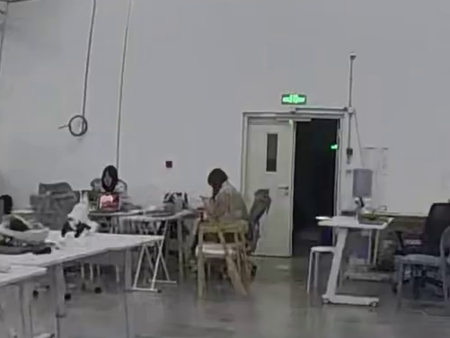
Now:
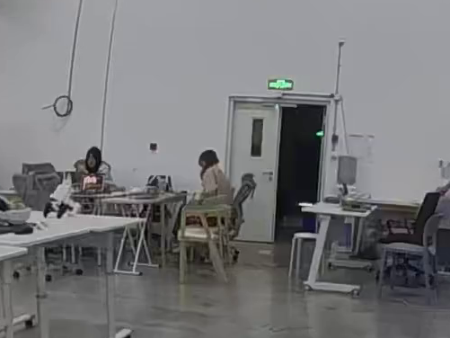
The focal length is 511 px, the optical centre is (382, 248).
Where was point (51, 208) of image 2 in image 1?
[69, 227]
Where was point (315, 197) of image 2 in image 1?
[332, 210]
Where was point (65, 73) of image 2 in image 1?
[78, 93]
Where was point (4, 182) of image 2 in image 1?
[22, 203]
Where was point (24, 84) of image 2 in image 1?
[39, 104]
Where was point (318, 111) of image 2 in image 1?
[332, 124]
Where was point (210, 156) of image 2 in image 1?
[219, 174]
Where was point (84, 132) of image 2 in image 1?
[100, 151]
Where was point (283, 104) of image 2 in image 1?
[297, 119]
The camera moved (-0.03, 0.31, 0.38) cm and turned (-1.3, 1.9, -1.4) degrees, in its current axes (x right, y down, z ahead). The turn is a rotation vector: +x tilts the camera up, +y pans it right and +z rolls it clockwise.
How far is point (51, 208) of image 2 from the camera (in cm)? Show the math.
In image 1: (69, 227)
Lens distortion: too large to triangulate
Depth ~ 251.4 cm
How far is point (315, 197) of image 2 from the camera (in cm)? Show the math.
In image 1: (332, 210)
Lens distortion: small
Without the rotation = (332, 210) rotated by (1.3, -1.9, 1.4) degrees = (316, 197)
Disparity in x = 316 - 315 = 1 px, too small to triangulate
Depth ~ 728.8 cm
